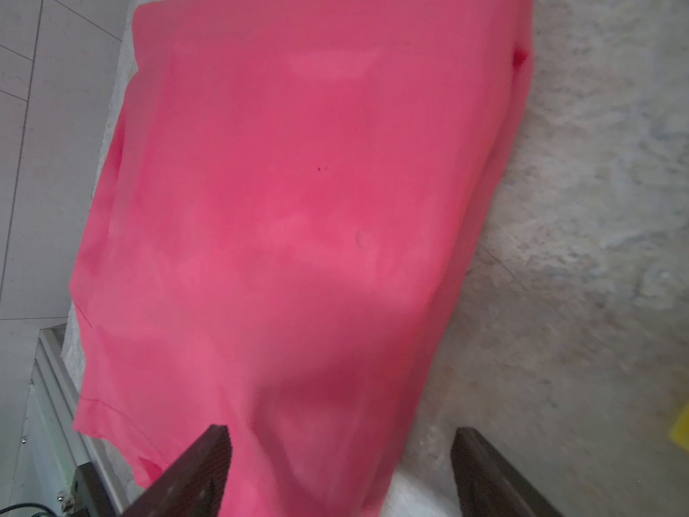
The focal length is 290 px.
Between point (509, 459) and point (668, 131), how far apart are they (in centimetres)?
10.3

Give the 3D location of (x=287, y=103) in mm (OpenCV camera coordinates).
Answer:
(-22, -55, 113)

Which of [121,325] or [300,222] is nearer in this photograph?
[300,222]

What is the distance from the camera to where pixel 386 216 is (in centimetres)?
10.0

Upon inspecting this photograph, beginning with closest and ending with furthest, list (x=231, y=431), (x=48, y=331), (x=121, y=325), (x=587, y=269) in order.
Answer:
(x=587, y=269) → (x=231, y=431) → (x=121, y=325) → (x=48, y=331)

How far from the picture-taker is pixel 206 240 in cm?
13.3

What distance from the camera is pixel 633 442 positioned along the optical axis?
79mm

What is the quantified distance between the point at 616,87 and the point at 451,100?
0.160 ft

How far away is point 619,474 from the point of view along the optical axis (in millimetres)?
80

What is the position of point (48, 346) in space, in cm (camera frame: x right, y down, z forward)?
(-37.8, 10.4, 36.3)

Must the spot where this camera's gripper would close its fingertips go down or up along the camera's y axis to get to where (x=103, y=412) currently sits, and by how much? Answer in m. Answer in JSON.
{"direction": "down", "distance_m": 0.050}

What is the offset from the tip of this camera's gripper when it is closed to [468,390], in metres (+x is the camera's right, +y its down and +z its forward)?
(0.045, -0.009, 0.011)

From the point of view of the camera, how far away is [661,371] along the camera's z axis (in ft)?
0.256

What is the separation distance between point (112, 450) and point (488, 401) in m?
0.322

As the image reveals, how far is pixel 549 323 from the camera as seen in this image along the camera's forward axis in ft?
0.305

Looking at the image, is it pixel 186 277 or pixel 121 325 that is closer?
pixel 186 277

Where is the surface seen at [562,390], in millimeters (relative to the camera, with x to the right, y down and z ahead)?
(68, 38, 89)

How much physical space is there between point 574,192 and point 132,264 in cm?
20.5

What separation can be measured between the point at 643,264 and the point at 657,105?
0.042 metres

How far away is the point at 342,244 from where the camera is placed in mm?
103

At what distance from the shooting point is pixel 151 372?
0.502 ft

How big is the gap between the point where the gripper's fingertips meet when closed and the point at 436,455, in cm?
4.1

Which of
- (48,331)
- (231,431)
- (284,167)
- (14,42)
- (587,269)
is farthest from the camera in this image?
(48,331)

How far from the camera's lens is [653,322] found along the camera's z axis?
3.15 inches

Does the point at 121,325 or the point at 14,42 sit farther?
the point at 14,42

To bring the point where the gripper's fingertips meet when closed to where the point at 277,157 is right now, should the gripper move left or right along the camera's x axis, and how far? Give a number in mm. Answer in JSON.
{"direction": "left", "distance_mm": 26}

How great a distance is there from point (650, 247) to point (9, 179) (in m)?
0.523
